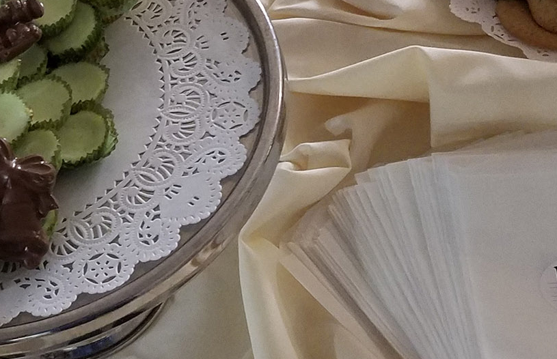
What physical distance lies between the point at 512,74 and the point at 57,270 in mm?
454

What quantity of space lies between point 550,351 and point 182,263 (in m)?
0.32

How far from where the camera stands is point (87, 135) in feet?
2.05

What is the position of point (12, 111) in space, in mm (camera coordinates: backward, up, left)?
(-616, 49, 194)

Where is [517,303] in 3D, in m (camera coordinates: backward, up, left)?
(-0.75, -0.10, -0.19)

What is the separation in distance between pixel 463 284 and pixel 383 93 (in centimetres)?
21

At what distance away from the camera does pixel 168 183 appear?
62 cm

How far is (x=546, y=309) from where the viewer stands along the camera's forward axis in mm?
746

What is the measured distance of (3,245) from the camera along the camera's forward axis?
56 cm

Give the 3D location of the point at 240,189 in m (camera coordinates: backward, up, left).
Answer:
(-0.61, -0.01, 0.03)

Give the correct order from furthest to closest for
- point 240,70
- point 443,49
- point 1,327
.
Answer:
point 443,49, point 240,70, point 1,327

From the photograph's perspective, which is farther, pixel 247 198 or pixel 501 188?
pixel 501 188

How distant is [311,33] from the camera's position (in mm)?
935

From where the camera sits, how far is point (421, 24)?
926mm

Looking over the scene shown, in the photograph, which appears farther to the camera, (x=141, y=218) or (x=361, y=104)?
(x=361, y=104)

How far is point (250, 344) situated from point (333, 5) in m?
0.40

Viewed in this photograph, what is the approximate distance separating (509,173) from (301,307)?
218mm

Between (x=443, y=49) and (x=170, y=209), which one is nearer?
(x=170, y=209)

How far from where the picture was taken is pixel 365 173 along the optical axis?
81 centimetres

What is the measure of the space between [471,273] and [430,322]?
0.17 feet

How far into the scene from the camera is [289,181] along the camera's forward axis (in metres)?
0.79

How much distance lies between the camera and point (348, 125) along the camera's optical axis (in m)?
0.85

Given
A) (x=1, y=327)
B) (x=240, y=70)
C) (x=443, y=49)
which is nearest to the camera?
(x=1, y=327)
